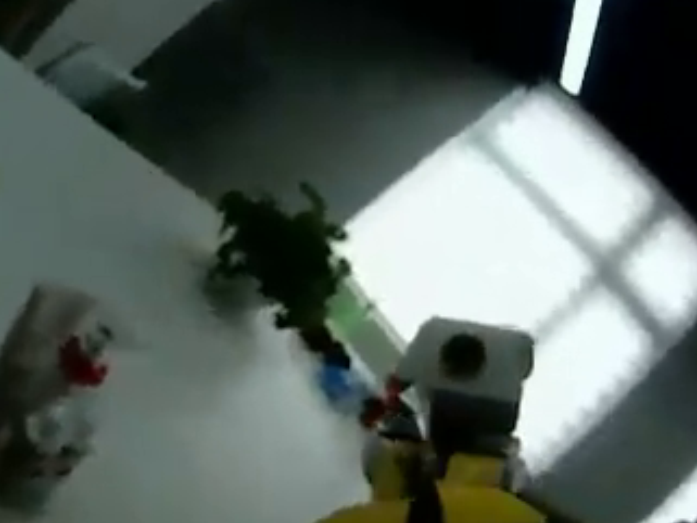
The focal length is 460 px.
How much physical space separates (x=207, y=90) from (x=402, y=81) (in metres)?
1.47

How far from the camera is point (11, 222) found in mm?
519

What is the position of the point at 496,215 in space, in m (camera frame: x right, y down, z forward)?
(0.842, -0.266, 2.545)

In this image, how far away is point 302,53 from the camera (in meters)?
3.11

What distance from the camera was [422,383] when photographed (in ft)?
0.84

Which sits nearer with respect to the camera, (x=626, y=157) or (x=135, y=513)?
(x=135, y=513)

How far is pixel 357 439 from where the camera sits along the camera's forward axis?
1.19 metres

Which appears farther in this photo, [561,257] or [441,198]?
[441,198]

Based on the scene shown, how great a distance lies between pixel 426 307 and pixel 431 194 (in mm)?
669

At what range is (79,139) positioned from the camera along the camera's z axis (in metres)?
0.94

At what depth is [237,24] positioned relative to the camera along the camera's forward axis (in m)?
3.32

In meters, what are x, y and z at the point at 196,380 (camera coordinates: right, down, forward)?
(-0.255, 0.193, 0.717)

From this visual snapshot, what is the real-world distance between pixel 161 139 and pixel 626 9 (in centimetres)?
323.5

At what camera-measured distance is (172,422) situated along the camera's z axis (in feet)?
1.88

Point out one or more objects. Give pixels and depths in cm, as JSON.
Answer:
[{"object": "potted plant", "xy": [276, 259], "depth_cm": 106.2}]

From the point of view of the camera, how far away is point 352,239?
270.5 cm

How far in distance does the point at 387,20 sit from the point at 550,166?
1611 mm

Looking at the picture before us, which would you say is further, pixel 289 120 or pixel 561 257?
pixel 289 120
